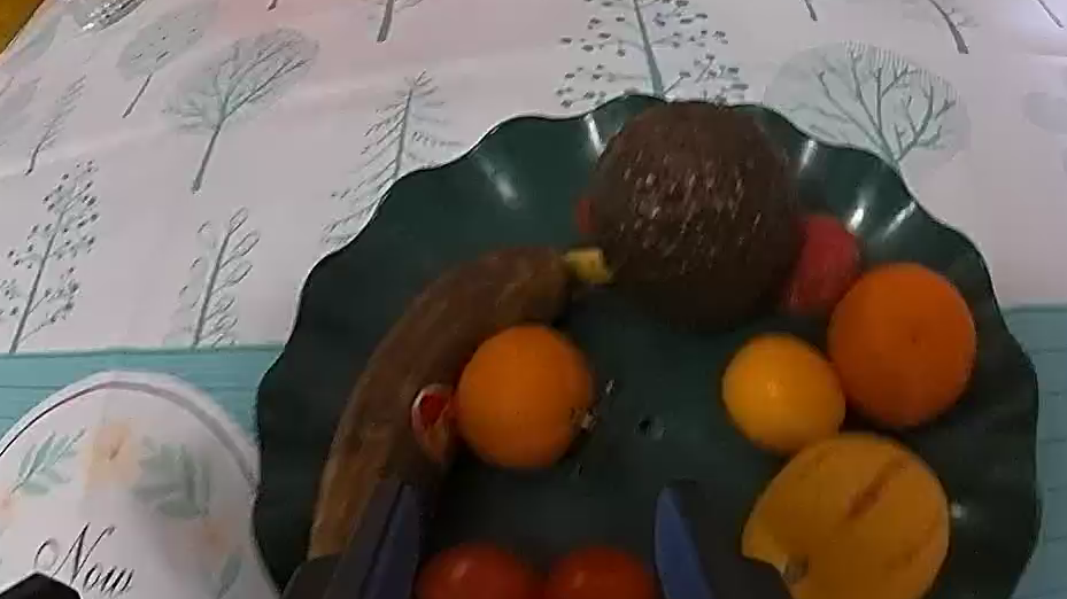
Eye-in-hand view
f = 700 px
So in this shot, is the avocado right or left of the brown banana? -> right
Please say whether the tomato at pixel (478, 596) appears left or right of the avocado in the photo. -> left
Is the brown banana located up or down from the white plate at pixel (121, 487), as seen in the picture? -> up
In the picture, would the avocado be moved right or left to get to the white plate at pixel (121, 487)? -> left
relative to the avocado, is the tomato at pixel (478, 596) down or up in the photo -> down
